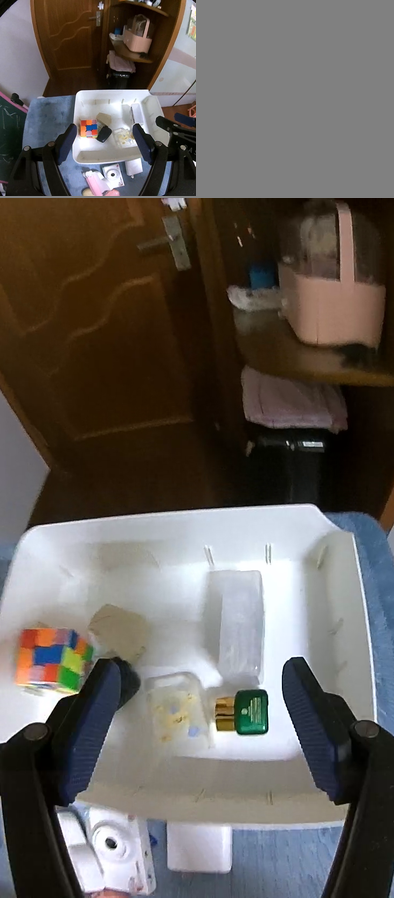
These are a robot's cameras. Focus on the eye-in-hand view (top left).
Operator: Tell me the distance from the camera to the wooden door at pixel x=70, y=37. Measure in inches. Just the number.
Robot: 35.0
Operator: Tell me the distance from the camera to the white cylinder at pixel x=133, y=166. Measure in inches. Just the number.
Robot: 8.6
Operator: Tell me the distance from the camera to the colourful puzzle cube at pixel x=88, y=129. Measure in inches. Just the number.
Robot: 10.6
Operator: Tell me the distance from the camera to the white bin at pixel x=118, y=94. Measure in inches. Just the number.
Robot: 13.4
Operator: Tell me the distance from the camera to the spot at x=78, y=161. Measure in inches. Just the number.
Robot: 7.5
Operator: Tell me the distance from the camera to the blue mat at pixel x=48, y=117. Measure in inches. Just the number.
Robot: 13.6
